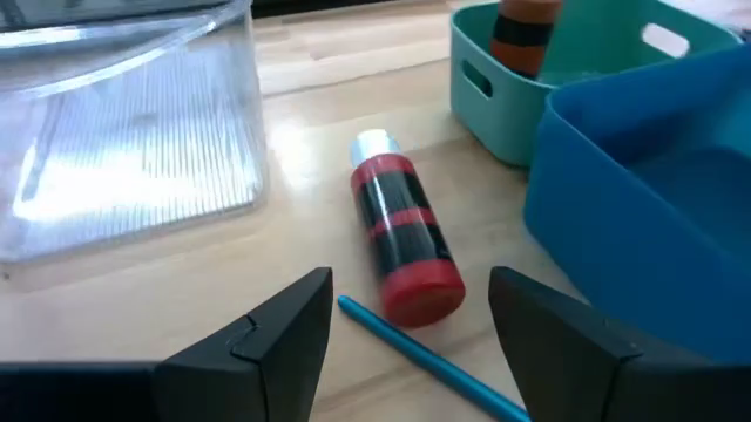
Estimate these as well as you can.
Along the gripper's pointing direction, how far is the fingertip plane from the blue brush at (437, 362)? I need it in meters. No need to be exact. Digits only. 0.02
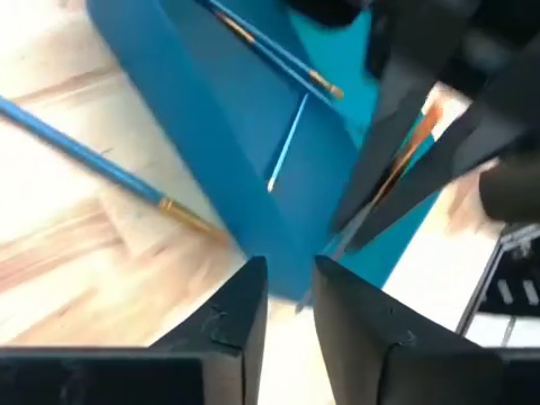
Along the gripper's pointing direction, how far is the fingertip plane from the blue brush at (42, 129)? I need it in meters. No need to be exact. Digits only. 0.09
